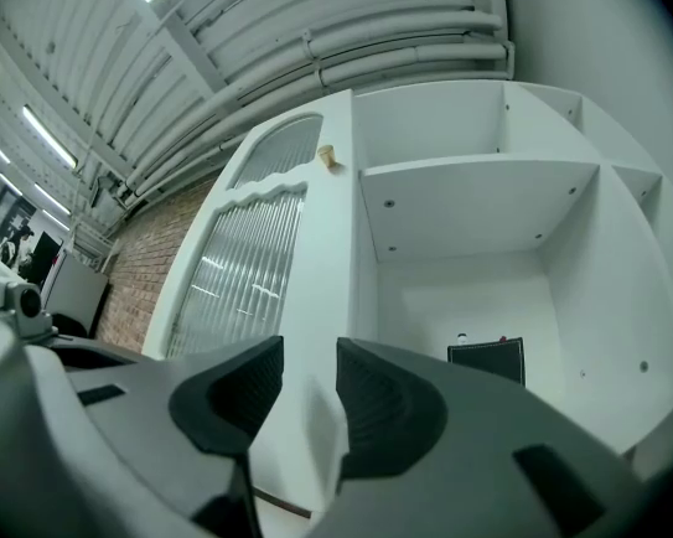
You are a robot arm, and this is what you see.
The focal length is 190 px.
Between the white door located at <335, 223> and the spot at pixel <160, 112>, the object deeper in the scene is the spot at pixel <160, 112>.
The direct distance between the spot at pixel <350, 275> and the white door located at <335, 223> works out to 56 millimeters.
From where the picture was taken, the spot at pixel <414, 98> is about 329 millimeters away.
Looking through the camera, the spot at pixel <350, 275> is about 148 millimeters away.
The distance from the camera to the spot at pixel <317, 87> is 698 millimeters.
